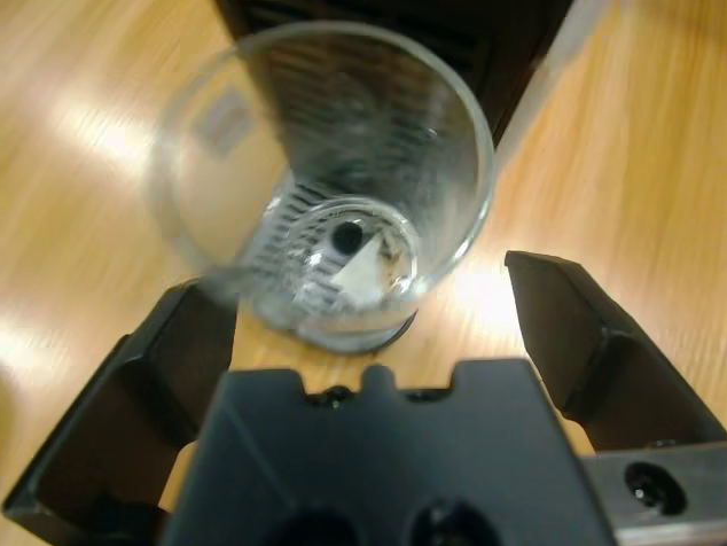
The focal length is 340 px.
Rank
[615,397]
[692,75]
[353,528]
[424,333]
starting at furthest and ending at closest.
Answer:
[692,75]
[424,333]
[615,397]
[353,528]

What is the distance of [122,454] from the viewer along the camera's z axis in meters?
0.068

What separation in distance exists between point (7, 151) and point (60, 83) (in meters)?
0.056

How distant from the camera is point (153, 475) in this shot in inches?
2.97

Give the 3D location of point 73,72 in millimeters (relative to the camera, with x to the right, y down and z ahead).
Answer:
(-190, -132, 230)

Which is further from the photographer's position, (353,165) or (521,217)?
(521,217)

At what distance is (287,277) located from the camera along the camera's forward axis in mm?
155

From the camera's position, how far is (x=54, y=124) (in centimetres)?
21.8

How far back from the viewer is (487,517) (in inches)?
1.49

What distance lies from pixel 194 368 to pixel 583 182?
0.213 metres

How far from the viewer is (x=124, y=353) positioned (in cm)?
7.3

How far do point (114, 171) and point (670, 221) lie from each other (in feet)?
1.045

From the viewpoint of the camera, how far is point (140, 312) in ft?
0.591

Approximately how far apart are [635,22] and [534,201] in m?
0.159

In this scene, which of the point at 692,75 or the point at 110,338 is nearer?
the point at 110,338

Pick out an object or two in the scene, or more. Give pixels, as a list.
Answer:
- glass [329, 189]

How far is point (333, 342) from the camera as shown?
14.7 cm

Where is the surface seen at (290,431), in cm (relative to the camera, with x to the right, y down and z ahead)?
(-1.1, 2.3, 4.8)
